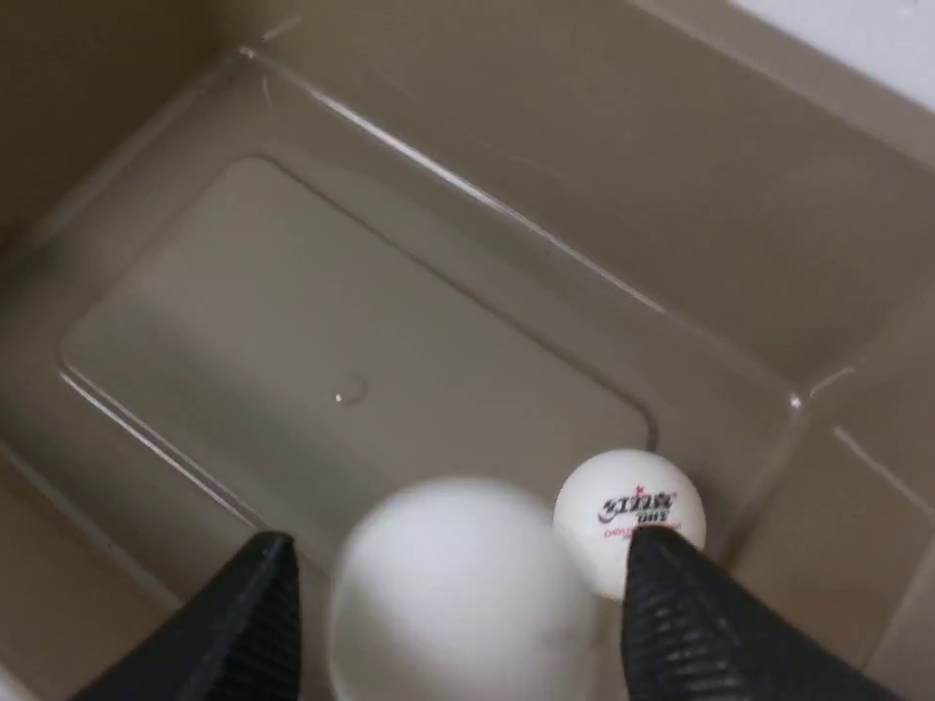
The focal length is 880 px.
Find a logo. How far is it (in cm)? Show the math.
Pixel: (650, 507)
Opposite edges: (603, 504), (671, 506)
Size in pixels = √((671 − 603)² + (506 − 504)²) = 68 px
Physical size ≈ 1.7 cm
Distance = focal length × physical size / size in pixels = 880 × 1.7 / 68 = 22.0 cm
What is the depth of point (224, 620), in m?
0.09
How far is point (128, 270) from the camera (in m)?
0.29
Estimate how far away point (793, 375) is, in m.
0.28
